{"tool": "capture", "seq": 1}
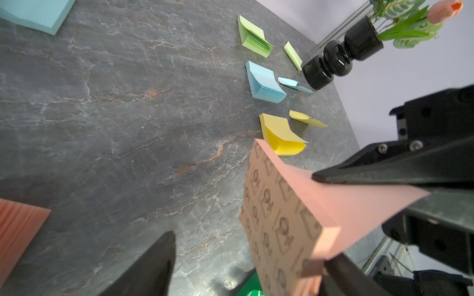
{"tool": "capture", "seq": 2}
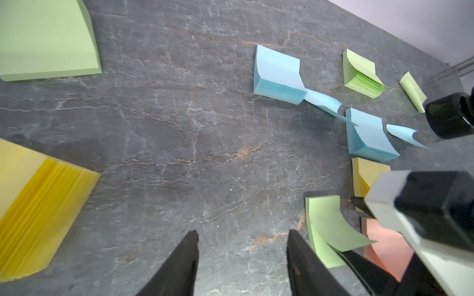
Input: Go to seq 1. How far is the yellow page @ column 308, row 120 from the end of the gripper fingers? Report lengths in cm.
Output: 38.1 cm
